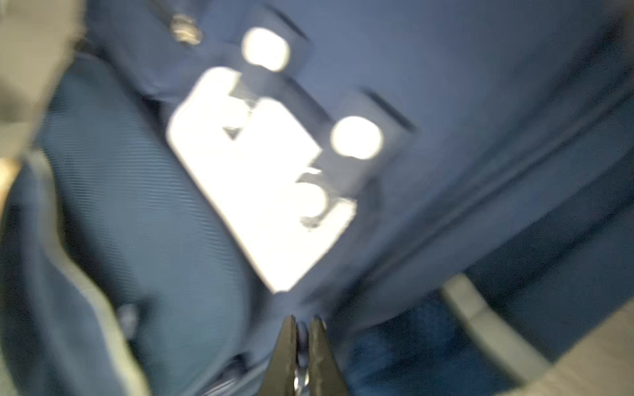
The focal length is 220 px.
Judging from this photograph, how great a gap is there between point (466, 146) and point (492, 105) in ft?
0.048

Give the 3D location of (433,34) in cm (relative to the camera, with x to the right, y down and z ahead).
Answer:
(4.8, -5.7, 8.2)

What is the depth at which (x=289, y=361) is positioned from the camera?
2.58 inches

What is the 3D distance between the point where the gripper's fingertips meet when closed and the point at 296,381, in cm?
3.4

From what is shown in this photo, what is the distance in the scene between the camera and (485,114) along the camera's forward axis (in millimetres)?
80

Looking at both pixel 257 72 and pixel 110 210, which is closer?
pixel 257 72

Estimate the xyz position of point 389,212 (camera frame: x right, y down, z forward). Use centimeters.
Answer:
(3.9, 0.5, 10.3)

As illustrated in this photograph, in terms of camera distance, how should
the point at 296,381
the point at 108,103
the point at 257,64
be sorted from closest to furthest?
the point at 296,381 → the point at 257,64 → the point at 108,103

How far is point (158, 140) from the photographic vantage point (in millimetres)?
144

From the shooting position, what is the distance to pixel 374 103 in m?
0.092

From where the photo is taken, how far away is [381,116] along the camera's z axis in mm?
91

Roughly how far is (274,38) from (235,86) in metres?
0.032

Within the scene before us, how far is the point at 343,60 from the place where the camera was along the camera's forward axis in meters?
0.097

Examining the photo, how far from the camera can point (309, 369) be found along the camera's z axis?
65 mm

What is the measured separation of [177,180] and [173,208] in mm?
16

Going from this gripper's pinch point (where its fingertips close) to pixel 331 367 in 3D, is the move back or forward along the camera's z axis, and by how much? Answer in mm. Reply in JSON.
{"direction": "back", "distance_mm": 29}

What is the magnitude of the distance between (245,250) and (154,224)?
0.064 meters

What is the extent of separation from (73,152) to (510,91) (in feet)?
0.867

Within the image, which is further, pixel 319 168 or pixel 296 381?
pixel 319 168

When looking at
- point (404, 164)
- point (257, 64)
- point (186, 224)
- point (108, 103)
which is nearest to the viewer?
point (404, 164)

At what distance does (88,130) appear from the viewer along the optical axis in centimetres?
16.5

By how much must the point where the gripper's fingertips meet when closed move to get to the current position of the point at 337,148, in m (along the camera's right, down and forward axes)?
(0.016, -0.072, 0.008)

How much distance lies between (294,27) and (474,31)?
7.3 centimetres

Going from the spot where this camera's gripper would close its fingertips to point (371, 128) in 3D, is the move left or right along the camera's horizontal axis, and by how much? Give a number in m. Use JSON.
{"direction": "right", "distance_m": 0.029}

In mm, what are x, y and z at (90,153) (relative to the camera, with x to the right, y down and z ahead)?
(-157, -32, 163)

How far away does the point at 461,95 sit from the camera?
0.081m

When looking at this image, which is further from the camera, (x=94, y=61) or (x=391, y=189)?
(x=94, y=61)
